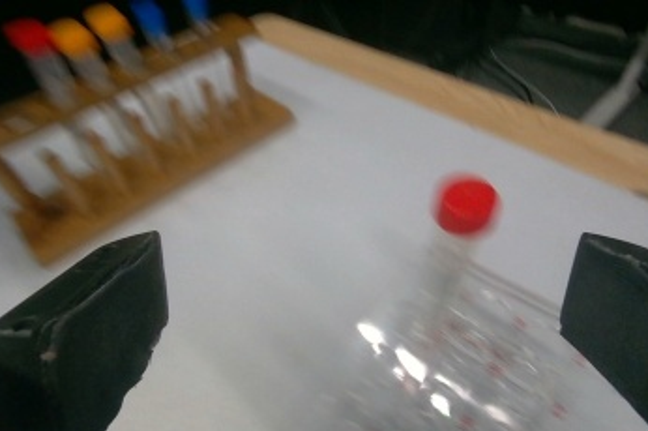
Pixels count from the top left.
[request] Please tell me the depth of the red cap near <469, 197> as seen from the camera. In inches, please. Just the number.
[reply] 5
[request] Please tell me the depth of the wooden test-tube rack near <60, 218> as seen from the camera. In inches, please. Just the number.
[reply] 12
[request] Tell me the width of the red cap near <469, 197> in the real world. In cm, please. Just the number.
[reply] 2
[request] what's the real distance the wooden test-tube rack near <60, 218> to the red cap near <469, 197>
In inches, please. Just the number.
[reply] 12
